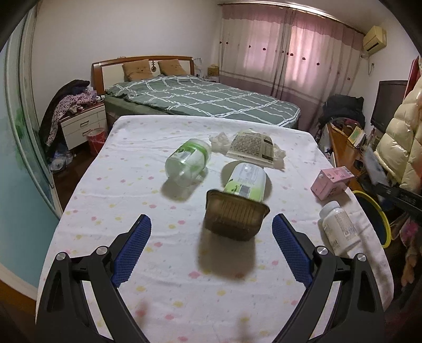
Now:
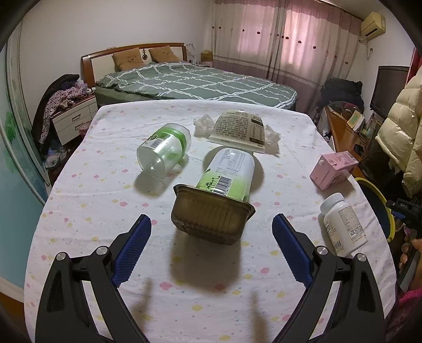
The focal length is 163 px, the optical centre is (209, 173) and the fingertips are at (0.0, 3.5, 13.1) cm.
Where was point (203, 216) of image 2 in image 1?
[232, 214]
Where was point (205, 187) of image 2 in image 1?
[231, 193]
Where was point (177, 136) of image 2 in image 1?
[201, 150]
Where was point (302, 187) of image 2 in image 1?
[304, 197]
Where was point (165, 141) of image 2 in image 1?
[192, 154]
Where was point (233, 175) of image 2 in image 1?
[251, 184]
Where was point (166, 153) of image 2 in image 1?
[192, 165]
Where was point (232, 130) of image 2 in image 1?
[248, 148]
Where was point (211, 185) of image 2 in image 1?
[235, 191]
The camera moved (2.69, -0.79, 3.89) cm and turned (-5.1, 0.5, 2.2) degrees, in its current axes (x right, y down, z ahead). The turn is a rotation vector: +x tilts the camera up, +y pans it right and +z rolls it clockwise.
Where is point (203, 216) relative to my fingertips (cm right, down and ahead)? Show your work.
Match in image 1: (232, 214)
Lens distortion: small
Corrected for the turn = (232, 214) rotated by (5.1, -0.5, -2.2) degrees = (231, 198)
Shift in x = 231 - 203 = 28 px
Pixels from centre = 231 - 209 = 22 px
Depth = (focal length * move right - pixels from centre * move ahead) / shift = (163 * 2.69 - 22 * 3.89) / 28 = (438.47 - 85.58) / 28 = 352.89 / 28 = 12.6 cm
Right of the camera = (x - centre x) * depth / focal length = (203 - 209) * 12.6 / 163 = -0.5 cm
Down from the camera = (y - centre y) * depth / focal length = (216 - 173) * 12.6 / 163 = 3.3 cm
From the fingertips = (right, down, depth) - fingertips = (-0.5, 3.3, 12.6) - (0.0, 3.5, 13.1) = (-0.5, -0.2, -0.5) cm
Between the fingers? yes
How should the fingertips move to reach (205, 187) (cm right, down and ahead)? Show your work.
Match in image 1: (231, 193)
Lens distortion: small
Corrected for the turn = (231, 193) rotated by (5.1, -0.5, -2.2) degrees = (230, 178)
Shift in x = 230 - 205 = 25 px
Pixels from centre = 230 - 209 = 21 px
Depth = (focal length * move right - pixels from centre * move ahead) / shift = (163 * 2.69 - 21 * 3.89) / 25 = (438.47 - 81.69) / 25 = 356.78 / 25 = 14.3 cm
Right of the camera = (x - centre x) * depth / focal length = (205 - 209) * 14.3 / 163 = -0.4 cm
Down from the camera = (y - centre y) * depth / focal length = (187 - 173) * 14.3 / 163 = 1.2 cm
From the fingertips = (right, down, depth) - fingertips = (-0.4, 1.2, 14.3) - (0.0, 3.5, 13.1) = (-0.4, -2.3, 1.2) cm
Between the fingers? no
